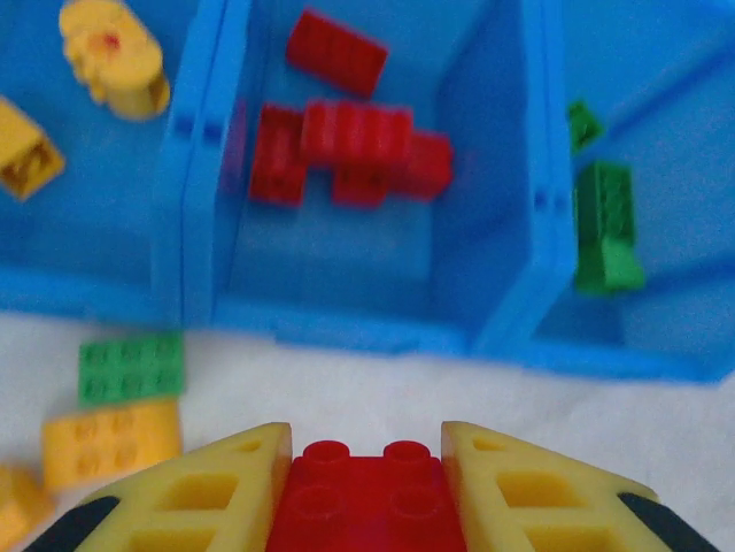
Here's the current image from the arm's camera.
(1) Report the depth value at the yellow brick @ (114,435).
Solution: about 21.7 cm
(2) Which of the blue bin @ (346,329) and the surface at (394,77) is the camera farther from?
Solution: the surface at (394,77)
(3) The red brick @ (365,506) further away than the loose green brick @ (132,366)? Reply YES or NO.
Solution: NO
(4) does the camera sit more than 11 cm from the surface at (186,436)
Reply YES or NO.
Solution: YES
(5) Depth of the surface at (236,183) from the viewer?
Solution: about 22.3 cm
